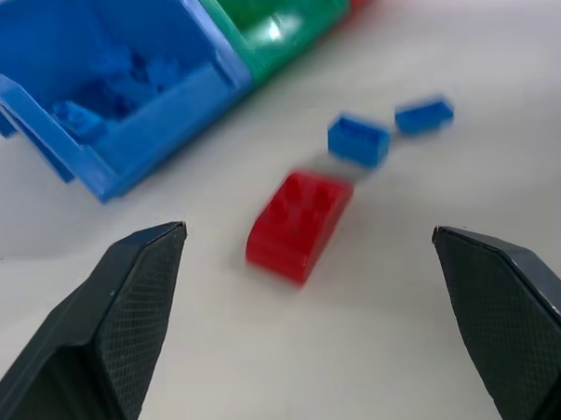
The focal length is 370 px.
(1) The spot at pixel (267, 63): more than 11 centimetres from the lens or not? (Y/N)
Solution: Y
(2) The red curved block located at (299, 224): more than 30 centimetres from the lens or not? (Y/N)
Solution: N
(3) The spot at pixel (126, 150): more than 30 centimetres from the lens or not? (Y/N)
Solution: N
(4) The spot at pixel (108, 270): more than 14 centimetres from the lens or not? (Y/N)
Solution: N
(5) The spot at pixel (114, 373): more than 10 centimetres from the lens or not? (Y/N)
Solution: N
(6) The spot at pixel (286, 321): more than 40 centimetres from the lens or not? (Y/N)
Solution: N
